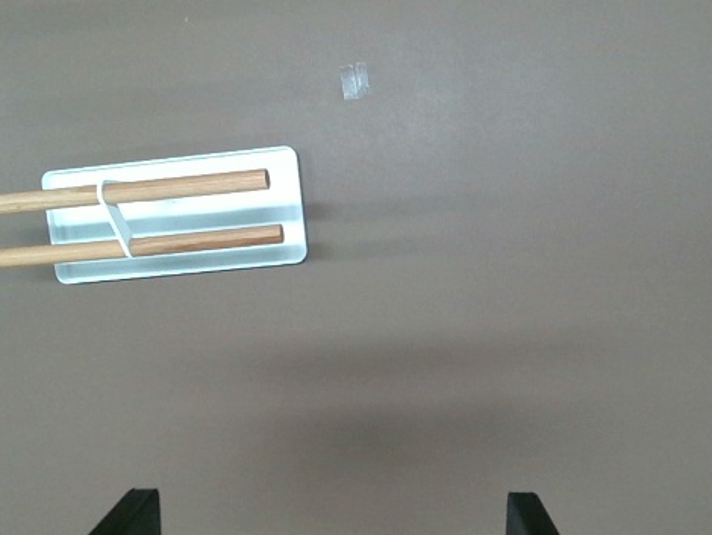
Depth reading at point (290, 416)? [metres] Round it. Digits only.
0.56

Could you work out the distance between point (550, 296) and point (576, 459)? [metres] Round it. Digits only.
0.16

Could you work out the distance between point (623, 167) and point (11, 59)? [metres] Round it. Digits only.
0.57

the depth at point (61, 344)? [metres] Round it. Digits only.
0.57

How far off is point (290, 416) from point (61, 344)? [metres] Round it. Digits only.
0.23

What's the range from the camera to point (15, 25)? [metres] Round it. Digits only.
0.55

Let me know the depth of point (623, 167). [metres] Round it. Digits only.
0.51

